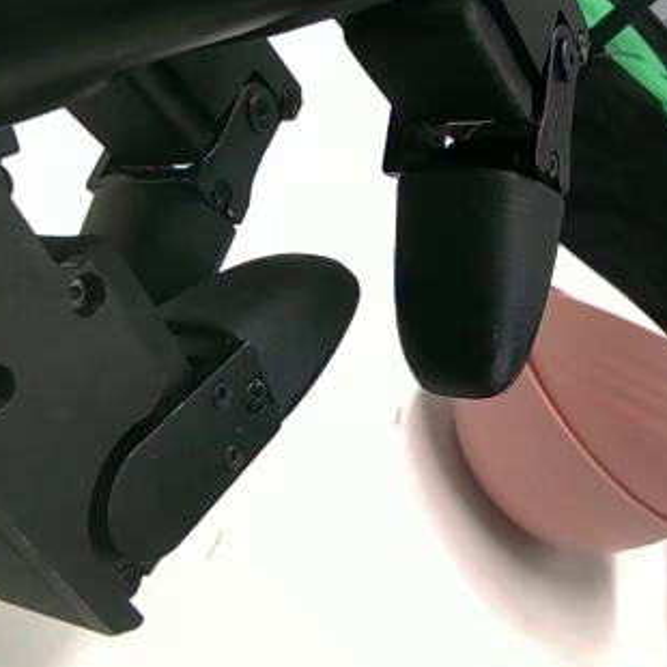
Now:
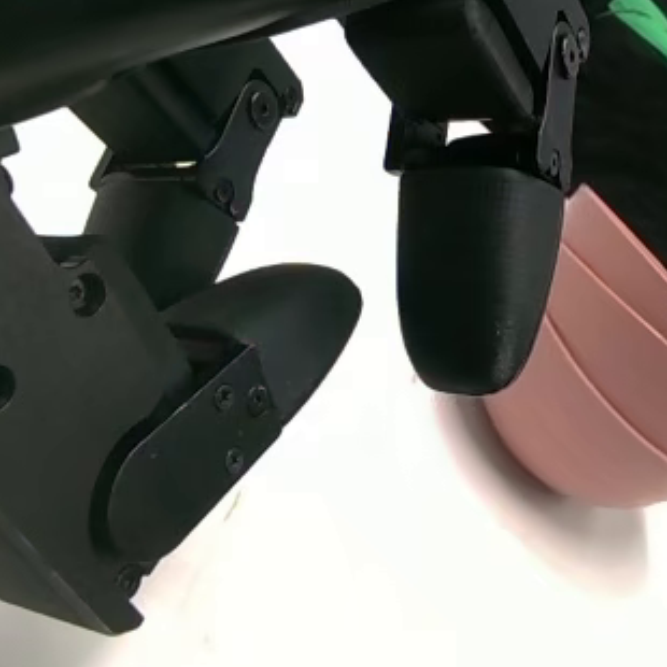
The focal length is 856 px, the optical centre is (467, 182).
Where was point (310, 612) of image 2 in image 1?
[278, 652]
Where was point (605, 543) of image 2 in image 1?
[574, 591]
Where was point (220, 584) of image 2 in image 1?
[190, 620]
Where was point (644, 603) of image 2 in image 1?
[612, 653]
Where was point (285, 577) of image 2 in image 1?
[254, 615]
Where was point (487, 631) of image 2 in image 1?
out of view
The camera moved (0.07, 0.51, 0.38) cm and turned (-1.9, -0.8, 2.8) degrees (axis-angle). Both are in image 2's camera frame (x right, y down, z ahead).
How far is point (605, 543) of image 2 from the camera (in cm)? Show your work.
In image 1: (574, 591)
Lens distortion: small
With the camera's turn undone = (574, 591) rotated by (1.9, 0.8, -2.8) degrees = (603, 552)
Parallax in y = 552 - 543 = 9 px, too small to triangulate
Depth ~ 33.9 cm
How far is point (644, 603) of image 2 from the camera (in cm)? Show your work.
In image 1: (612, 653)
Lens distortion: small
With the camera's turn undone = (612, 653) rotated by (1.9, 0.8, -2.8) degrees = (644, 610)
Parallax in y = 610 - 603 = 7 px, too small to triangulate
Depth ~ 32.8 cm
